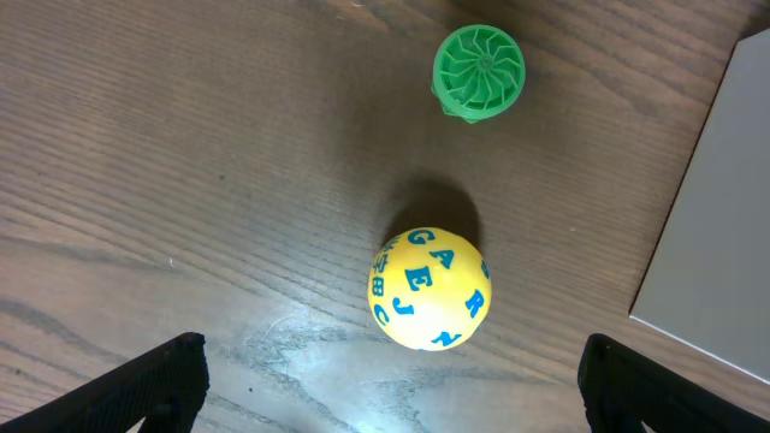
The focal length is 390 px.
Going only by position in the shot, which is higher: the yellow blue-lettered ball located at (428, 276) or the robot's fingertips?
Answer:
The yellow blue-lettered ball located at (428, 276).
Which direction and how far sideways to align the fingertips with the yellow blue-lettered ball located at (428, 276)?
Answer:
2 cm to the right.
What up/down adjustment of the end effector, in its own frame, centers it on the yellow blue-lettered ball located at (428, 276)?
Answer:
3 cm down.
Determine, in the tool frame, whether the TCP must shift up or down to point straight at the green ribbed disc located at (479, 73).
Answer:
Up.
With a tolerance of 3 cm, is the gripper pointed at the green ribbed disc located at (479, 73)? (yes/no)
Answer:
No.
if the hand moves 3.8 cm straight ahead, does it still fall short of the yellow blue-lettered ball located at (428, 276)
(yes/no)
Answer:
Yes.
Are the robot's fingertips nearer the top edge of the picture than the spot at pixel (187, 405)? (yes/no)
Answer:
Yes.
